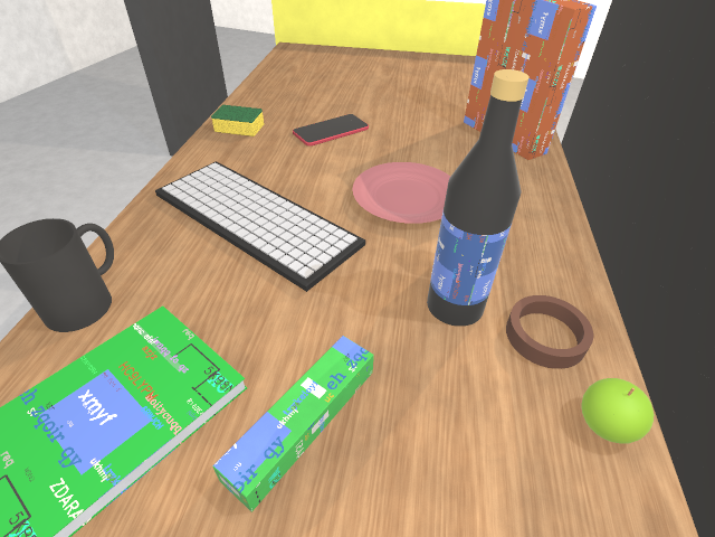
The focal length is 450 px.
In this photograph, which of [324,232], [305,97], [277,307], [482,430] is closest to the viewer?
[482,430]

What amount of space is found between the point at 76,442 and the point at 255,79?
3.238ft

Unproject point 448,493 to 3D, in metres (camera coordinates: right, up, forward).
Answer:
(0.087, -0.214, 0.426)

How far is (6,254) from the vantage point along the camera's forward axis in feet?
1.679

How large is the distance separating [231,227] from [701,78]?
828 millimetres

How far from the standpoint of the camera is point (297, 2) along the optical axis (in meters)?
1.315

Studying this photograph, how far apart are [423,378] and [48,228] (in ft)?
1.594

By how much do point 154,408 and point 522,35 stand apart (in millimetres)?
828

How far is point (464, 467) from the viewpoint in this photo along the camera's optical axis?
44.5 cm

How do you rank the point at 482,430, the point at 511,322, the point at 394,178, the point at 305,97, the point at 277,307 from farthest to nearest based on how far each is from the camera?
the point at 305,97, the point at 394,178, the point at 277,307, the point at 511,322, the point at 482,430

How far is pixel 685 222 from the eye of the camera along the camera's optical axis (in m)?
0.761

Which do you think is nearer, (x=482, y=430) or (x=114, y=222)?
(x=482, y=430)

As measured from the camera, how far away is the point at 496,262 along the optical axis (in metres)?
0.514

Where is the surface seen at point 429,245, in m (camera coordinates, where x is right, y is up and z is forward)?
(0.111, 0.035, 0.692)

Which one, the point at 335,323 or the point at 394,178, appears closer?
the point at 335,323

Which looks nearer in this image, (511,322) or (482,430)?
(482,430)

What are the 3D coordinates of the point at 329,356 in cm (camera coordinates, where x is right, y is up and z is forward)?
(-3.1, -9.7, 49.4)

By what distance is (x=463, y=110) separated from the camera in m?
1.055

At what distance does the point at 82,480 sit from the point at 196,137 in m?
0.709

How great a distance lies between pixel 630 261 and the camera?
931 mm

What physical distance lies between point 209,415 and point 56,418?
149 millimetres

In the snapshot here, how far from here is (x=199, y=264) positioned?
0.652 metres

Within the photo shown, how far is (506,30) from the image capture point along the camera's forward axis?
2.713 feet
